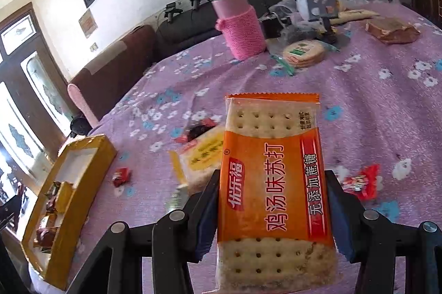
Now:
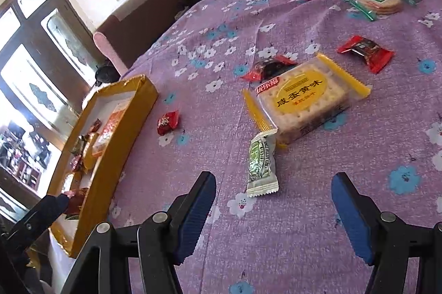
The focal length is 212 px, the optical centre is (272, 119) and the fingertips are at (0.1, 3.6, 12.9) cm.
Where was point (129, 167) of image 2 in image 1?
[92, 212]
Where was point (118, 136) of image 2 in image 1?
[83, 185]
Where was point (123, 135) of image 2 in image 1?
[87, 185]
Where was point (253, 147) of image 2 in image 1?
[173, 197]
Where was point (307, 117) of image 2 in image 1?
[211, 173]
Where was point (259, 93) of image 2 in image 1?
[181, 153]
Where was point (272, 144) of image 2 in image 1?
[186, 194]
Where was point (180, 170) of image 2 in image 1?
[126, 215]
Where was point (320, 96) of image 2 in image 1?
[222, 155]
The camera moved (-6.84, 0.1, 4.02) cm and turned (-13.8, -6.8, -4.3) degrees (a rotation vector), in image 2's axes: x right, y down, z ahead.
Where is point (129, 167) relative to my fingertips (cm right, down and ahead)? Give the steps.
Same point in image 1: (92, 212)
Lens distortion: too large to triangulate
Depth ≈ 24.2 cm
Right of the camera ≈ -19.9 cm
Down from the camera ≈ 6.6 cm
From the fingertips = (right, down, depth) - fingertips = (-19.9, 6.6, 24.2) - (0.1, 3.6, 12.9) = (-20.0, 3.0, 11.3) cm
Would the fingertips close on that exact spot? no
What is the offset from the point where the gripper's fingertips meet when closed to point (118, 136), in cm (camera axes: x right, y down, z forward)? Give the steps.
Same point in image 1: (83, 185)
Lens distortion: too large to triangulate
Depth ≈ 23.9 cm
Right of the camera ≈ -21.6 cm
Down from the camera ≈ 2.3 cm
From the fingertips = (right, down, depth) - fingertips = (-21.6, 2.3, 23.9) - (0.1, 3.6, 12.9) = (-21.7, -1.3, 11.0) cm
Would the fingertips close on that exact spot? no
